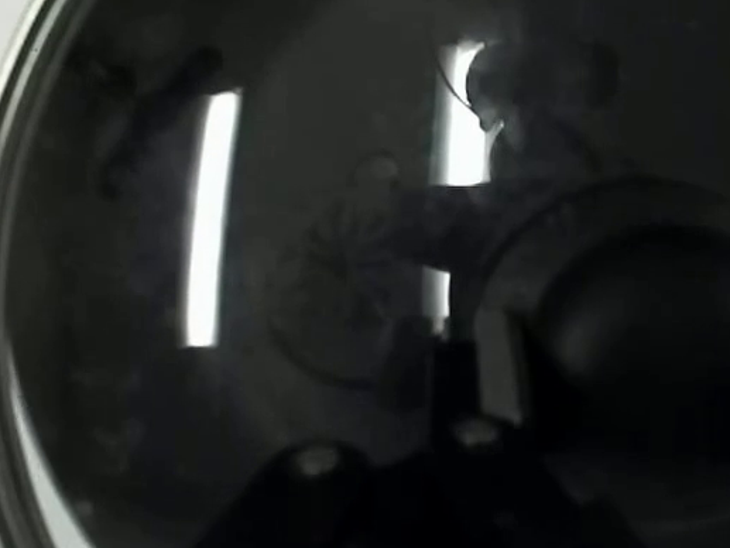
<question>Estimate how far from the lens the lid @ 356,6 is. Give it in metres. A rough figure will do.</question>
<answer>0.21 m</answer>
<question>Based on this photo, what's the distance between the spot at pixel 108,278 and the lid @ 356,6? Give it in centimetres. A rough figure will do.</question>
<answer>7 cm</answer>
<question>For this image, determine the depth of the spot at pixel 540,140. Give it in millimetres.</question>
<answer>203 mm</answer>
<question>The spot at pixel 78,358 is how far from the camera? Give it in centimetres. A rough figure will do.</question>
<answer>22 cm</answer>
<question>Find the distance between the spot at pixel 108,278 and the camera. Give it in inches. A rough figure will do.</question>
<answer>9 in</answer>
